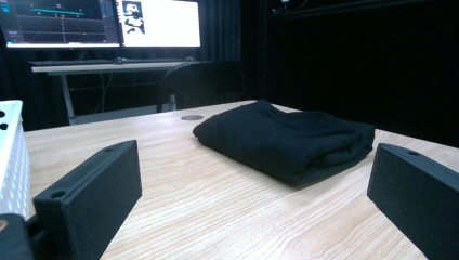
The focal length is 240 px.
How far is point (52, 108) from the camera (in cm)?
174.5
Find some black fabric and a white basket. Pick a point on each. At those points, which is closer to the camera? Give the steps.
Black fabric: at (300, 146), depth ≈ 25.0 cm
White basket: at (12, 172), depth ≈ 16.3 cm
Depths: 16.3 < 25.0
Closer: white basket
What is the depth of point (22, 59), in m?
1.563
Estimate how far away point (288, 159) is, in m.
0.241
